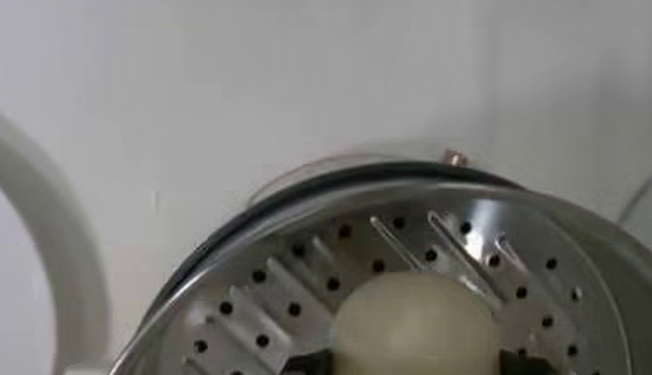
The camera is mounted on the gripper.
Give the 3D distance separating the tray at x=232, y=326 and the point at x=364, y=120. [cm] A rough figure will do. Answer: 20 centimetres
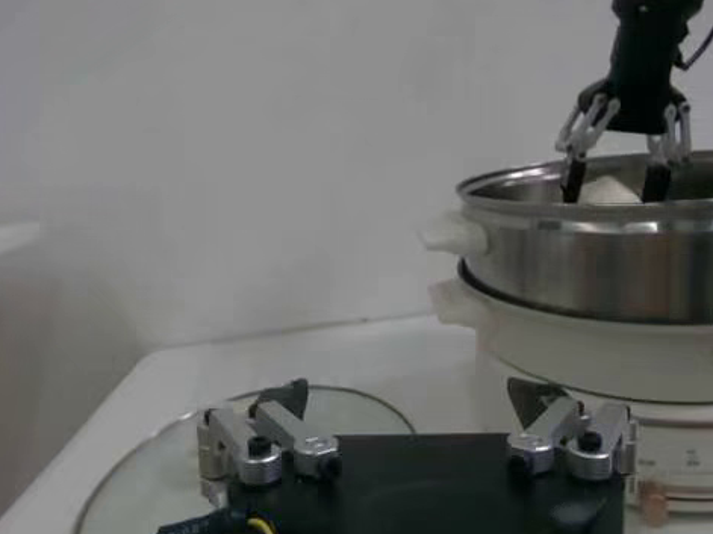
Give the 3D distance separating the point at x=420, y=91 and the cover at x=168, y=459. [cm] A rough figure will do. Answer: 52 centimetres
